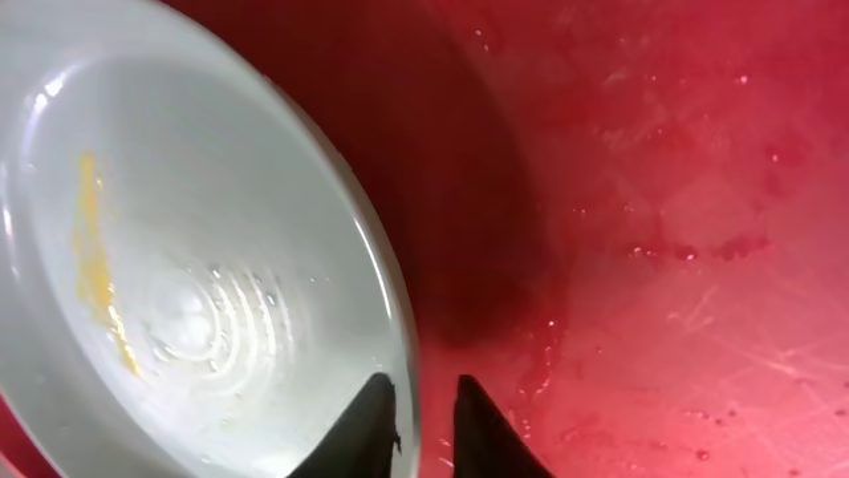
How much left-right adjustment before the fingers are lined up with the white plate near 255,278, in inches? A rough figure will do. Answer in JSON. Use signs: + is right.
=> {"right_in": -2}
